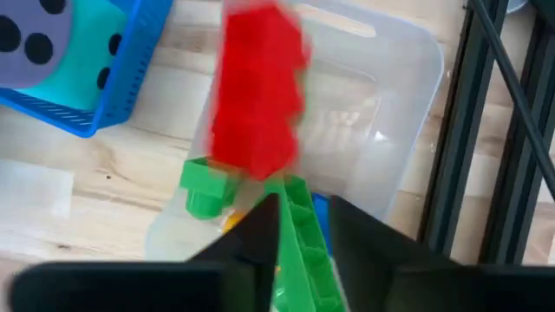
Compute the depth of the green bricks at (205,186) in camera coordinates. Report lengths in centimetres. 19.1 centimetres
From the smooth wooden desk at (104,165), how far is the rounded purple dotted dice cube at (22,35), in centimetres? 14.3 centimetres
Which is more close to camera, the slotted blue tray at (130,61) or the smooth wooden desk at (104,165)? The slotted blue tray
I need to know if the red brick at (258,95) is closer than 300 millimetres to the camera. Yes
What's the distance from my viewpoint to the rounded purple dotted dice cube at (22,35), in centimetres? 14.5 centimetres
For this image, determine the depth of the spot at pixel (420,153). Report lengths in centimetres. 24.5 centimetres
